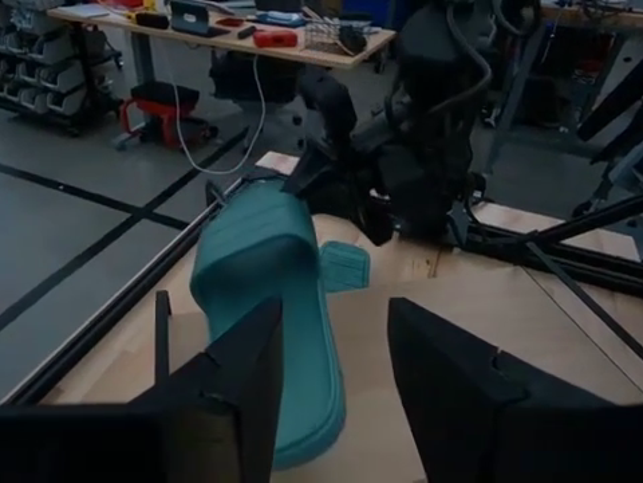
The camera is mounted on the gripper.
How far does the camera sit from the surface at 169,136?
Looks like 10.0 feet.
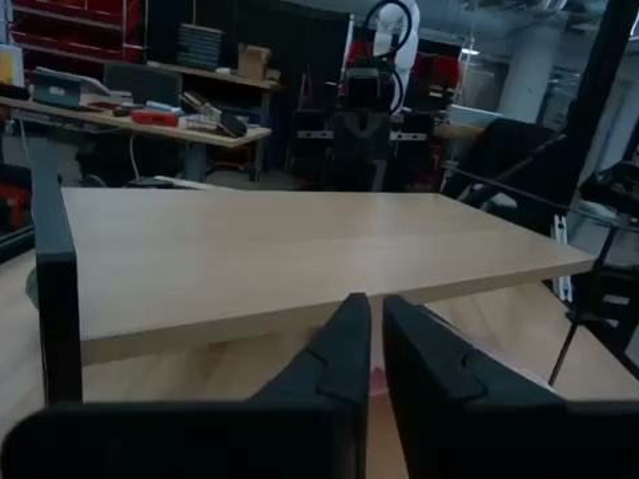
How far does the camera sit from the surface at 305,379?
Looks like 0.2 feet.
